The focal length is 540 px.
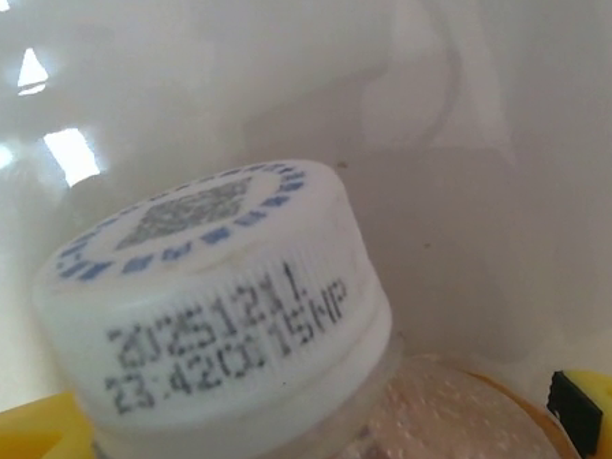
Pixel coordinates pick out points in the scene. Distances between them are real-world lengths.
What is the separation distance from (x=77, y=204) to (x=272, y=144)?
1.18 inches

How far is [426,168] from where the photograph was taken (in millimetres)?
81

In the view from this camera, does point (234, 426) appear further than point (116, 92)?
No

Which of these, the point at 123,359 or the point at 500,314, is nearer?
the point at 123,359

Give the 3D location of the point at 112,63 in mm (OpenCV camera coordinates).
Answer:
(-26, -23, 74)

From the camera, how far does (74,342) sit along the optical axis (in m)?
0.055

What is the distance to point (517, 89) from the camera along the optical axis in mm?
78

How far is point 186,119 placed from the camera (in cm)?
7.7

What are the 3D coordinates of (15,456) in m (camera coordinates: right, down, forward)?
(-0.038, 0.030, 0.077)

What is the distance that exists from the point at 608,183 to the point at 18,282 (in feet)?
0.310

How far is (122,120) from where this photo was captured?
3.03 inches

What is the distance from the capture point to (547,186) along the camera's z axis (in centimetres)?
8.3

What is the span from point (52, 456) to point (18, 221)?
3.4cm

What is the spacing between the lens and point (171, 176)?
0.264 ft

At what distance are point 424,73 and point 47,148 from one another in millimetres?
55

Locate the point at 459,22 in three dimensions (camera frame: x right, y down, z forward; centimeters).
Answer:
(2.2, -3.0, 7.4)

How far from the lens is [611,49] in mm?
76

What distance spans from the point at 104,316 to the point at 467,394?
4.5 centimetres

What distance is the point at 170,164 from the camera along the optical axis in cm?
8.0

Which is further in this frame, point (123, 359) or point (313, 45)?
point (313, 45)
